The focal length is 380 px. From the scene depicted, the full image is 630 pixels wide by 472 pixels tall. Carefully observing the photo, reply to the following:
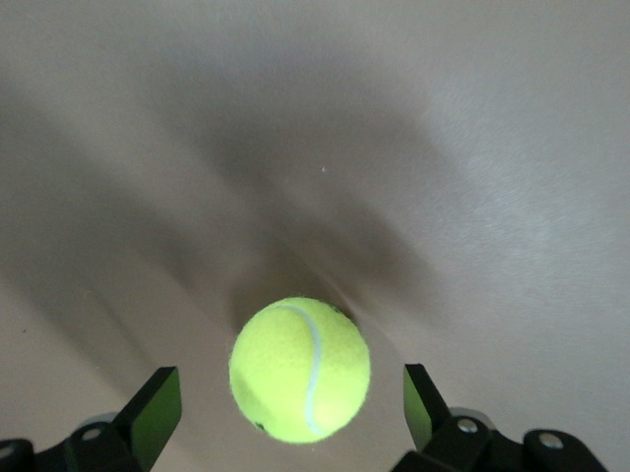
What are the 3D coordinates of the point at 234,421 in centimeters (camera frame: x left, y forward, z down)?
(5.1, 23.6, 11.5)

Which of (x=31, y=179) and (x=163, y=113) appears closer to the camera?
(x=163, y=113)

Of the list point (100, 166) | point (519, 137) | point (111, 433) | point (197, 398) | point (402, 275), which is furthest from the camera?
point (197, 398)

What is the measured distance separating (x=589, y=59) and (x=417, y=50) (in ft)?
0.235

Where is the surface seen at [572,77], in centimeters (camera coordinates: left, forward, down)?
(-11.0, 16.3, -7.0)

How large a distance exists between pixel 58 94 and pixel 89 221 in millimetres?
73

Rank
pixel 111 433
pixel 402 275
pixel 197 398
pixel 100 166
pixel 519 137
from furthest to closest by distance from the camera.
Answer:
pixel 197 398 > pixel 100 166 > pixel 402 275 > pixel 519 137 > pixel 111 433

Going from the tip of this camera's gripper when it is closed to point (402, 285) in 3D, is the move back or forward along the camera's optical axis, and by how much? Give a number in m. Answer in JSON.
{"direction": "forward", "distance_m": 0.034}

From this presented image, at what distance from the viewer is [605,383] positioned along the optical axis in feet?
0.616

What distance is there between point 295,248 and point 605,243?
148 mm

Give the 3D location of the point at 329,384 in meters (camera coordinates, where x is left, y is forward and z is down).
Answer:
(-0.005, 0.158, 0.061)

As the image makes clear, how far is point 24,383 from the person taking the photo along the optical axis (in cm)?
26.4

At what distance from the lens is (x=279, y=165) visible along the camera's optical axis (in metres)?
0.197

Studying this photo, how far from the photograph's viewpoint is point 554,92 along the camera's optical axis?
166 millimetres

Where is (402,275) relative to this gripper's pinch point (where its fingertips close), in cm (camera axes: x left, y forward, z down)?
(-5.4, 3.3, -4.0)

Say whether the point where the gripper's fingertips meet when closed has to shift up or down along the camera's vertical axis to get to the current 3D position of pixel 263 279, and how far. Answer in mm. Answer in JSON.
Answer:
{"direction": "up", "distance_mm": 36}

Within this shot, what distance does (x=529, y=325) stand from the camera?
189 millimetres

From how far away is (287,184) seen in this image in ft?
0.649

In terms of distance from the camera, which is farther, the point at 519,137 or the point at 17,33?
the point at 17,33

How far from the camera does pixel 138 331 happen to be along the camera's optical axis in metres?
0.236

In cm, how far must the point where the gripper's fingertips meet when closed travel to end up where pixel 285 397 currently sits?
0.9

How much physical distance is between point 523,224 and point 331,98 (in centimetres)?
11.0

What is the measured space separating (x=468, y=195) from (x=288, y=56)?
0.110 metres

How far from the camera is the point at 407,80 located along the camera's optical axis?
0.177 meters

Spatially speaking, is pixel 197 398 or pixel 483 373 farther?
pixel 197 398

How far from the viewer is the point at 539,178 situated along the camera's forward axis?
0.571 ft

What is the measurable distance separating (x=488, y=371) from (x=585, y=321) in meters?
0.052
